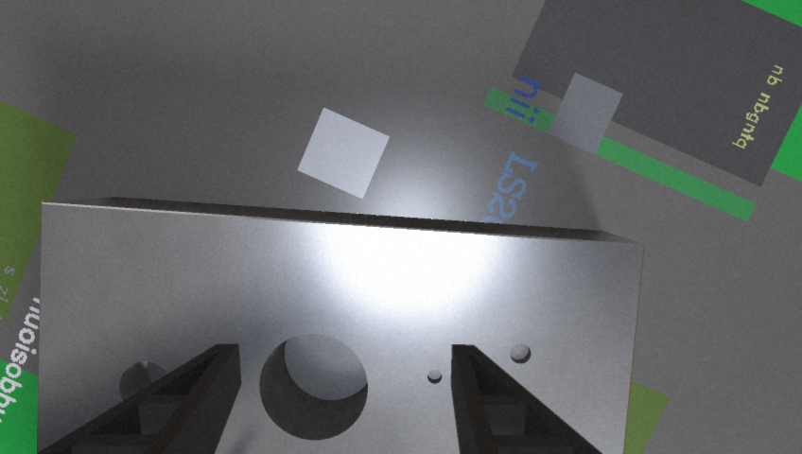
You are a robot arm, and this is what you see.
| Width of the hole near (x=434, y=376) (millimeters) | 4 mm |
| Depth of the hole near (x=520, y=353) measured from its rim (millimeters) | 4 mm |
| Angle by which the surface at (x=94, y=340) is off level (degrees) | 0 deg |
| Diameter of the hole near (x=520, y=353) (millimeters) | 6 mm |
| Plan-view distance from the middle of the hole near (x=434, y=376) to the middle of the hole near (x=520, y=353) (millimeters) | 24 mm |
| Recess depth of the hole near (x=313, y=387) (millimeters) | 32 mm |
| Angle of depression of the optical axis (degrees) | 85 deg |
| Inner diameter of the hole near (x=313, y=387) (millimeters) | 30 mm |
